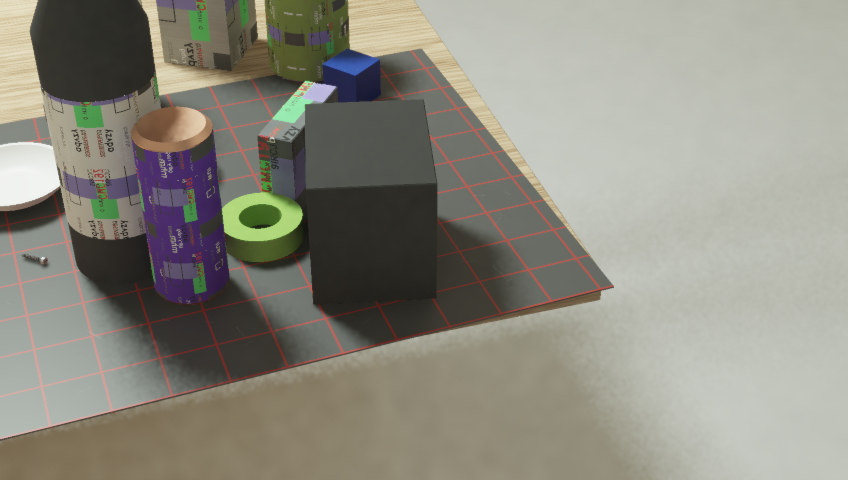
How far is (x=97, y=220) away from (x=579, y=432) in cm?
97.9

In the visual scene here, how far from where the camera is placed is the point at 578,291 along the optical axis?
90.7cm

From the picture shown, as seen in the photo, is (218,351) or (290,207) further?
(290,207)

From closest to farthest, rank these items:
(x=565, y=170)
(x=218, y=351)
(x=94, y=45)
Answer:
1. (x=94, y=45)
2. (x=218, y=351)
3. (x=565, y=170)

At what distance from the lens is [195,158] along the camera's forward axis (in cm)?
82.4

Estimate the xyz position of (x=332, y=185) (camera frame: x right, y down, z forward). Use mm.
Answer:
(-60, -36, 839)

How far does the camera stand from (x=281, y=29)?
1.116 metres

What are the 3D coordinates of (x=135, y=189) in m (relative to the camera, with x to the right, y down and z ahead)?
(-0.197, -0.034, 0.871)

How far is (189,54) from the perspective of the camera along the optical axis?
1.167 metres

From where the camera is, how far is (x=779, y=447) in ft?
5.552

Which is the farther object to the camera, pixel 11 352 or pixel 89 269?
pixel 89 269

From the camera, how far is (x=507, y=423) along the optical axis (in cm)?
172.7

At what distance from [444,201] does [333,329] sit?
0.173 m

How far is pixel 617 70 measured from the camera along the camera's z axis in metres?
2.519

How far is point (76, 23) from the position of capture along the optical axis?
2.617ft

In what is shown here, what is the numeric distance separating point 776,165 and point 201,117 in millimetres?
1601

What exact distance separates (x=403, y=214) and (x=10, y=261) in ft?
0.989

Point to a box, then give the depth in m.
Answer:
(371, 201), 0.845 m
